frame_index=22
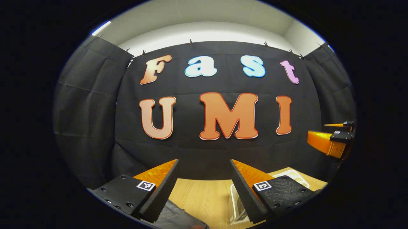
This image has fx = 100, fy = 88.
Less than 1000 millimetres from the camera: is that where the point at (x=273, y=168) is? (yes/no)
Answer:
Yes
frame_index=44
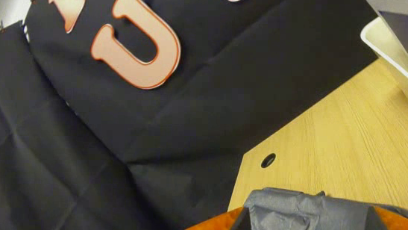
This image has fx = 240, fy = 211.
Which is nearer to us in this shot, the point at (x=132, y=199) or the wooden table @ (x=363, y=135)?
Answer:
The wooden table @ (x=363, y=135)
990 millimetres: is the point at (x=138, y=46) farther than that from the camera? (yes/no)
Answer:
No
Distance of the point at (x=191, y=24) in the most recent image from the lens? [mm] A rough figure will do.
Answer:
676 millimetres
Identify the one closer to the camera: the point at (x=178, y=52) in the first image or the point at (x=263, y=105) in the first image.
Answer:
The point at (x=263, y=105) in the first image
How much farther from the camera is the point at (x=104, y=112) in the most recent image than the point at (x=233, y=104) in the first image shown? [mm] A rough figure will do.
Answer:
302 millimetres
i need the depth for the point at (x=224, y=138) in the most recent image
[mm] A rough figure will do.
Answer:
881 millimetres
